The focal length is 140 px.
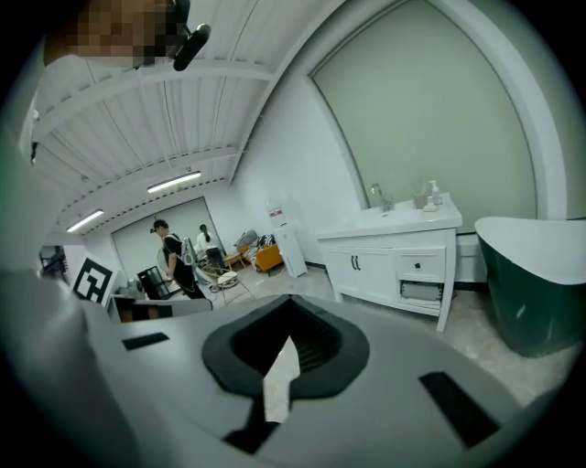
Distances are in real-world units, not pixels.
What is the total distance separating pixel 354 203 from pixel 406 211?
0.519 m

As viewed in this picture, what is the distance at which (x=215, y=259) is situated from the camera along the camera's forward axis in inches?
129.04

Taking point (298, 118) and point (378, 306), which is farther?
point (298, 118)

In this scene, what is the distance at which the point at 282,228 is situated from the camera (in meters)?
2.144

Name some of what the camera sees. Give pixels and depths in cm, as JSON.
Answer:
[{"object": "cabinet", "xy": [385, 260], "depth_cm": 77.3}]

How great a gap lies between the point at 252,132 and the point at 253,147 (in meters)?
0.291

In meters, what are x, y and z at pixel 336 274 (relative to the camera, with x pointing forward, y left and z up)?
(1.198, -0.393, -0.410)

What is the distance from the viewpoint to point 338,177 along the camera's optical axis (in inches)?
53.34

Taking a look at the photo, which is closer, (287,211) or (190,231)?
(287,211)

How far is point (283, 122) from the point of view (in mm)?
1615

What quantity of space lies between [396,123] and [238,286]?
3.352 metres

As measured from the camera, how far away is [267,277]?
2576 millimetres

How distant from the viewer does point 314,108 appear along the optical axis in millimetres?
1197

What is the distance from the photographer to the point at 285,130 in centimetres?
164.8

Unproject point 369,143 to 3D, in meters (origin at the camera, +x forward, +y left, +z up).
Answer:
(1.089, -0.719, 0.816)

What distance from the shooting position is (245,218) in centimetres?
451.2

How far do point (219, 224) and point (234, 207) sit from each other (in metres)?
0.769

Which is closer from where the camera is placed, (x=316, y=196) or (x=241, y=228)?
(x=316, y=196)
